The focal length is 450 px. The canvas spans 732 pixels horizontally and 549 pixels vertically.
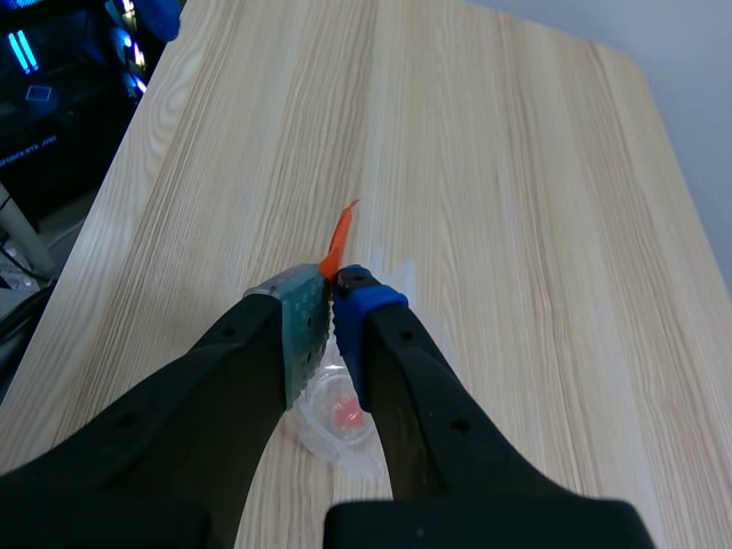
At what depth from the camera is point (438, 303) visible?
14.41 inches

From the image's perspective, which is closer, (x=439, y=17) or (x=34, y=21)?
(x=439, y=17)

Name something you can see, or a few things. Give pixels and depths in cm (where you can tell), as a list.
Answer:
- clear cup (341, 427)
- wooden table (515, 172): 46.4 cm

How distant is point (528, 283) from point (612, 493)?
17.4 centimetres

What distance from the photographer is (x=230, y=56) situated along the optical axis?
442 mm

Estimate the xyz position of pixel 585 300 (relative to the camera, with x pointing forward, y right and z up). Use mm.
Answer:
(405, 193, -26)

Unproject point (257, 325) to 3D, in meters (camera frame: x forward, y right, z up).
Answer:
(0.092, -0.024, -0.011)

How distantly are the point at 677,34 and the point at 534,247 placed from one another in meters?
0.434

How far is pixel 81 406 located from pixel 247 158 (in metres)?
0.226

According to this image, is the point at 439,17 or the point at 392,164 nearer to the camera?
the point at 392,164

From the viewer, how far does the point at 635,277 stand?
0.435m

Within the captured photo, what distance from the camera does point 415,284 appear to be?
0.369 m

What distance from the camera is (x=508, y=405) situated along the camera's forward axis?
13.35 inches

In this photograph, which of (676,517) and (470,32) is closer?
(676,517)

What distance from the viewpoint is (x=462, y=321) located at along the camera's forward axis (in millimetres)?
364

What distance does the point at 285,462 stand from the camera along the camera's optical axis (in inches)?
11.13

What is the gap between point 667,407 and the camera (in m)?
0.374

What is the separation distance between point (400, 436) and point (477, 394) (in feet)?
0.911
